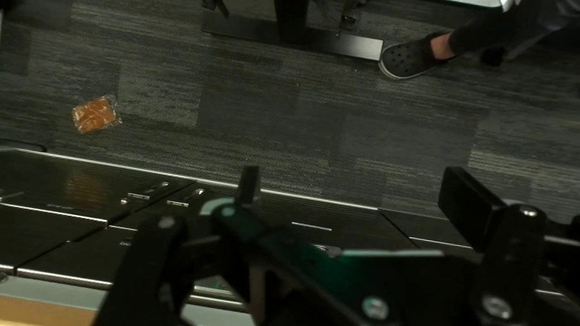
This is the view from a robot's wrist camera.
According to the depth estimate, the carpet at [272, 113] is 134 centimetres from the camera.
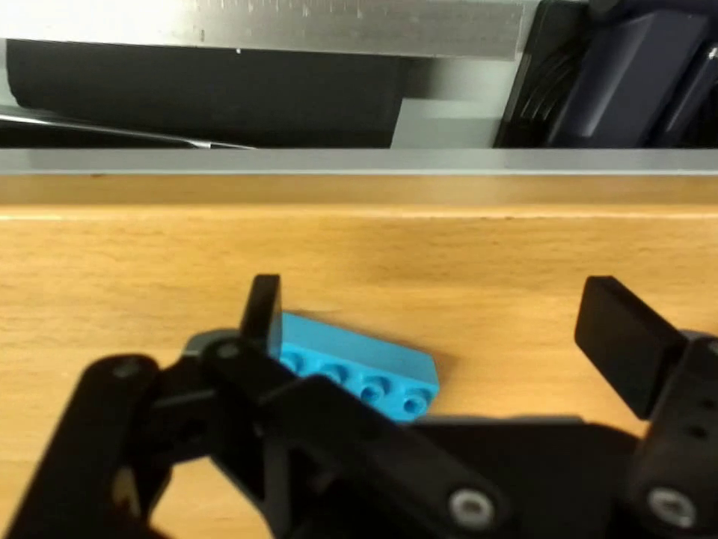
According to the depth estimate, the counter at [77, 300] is 20 centimetres from the camera.
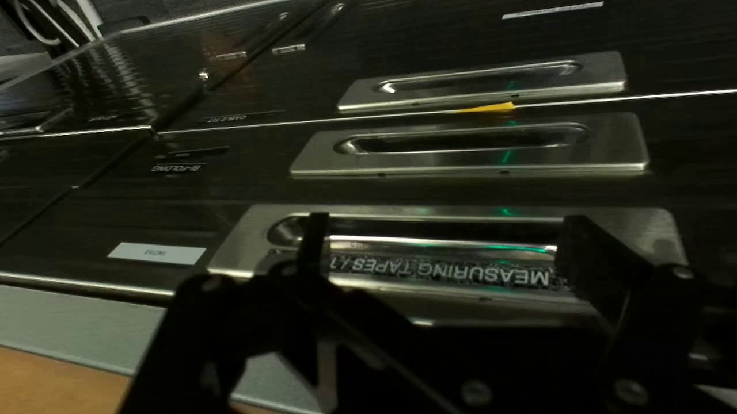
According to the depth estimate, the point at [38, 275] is 27 centimetres from the camera.
